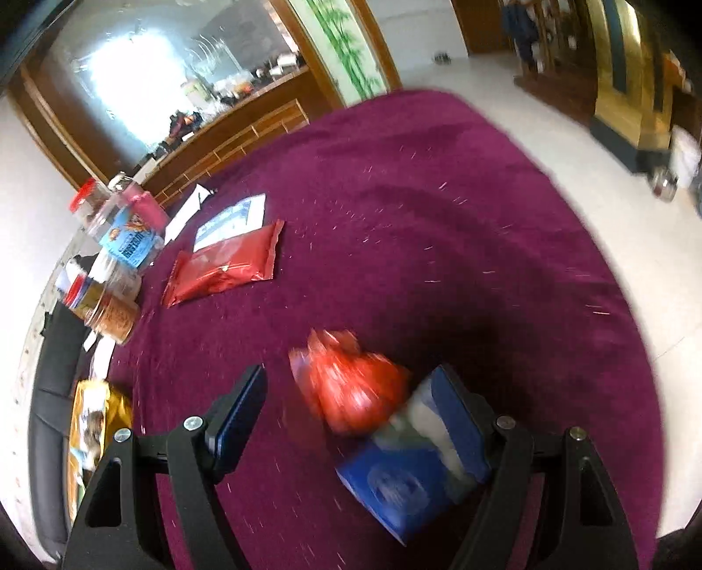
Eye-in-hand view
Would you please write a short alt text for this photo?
A robot gripper reaches over a purple-covered table holding a few colourful packets, with jars along its left side.

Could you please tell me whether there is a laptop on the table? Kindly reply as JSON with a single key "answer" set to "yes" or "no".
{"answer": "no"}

In terms of depth, which comes first from the camera: the spot at (367, 137) or the crumpled orange-red bag at (351, 386)?
the crumpled orange-red bag at (351, 386)

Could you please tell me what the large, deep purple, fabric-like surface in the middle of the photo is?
It is a table covered with a deep purple cloth.

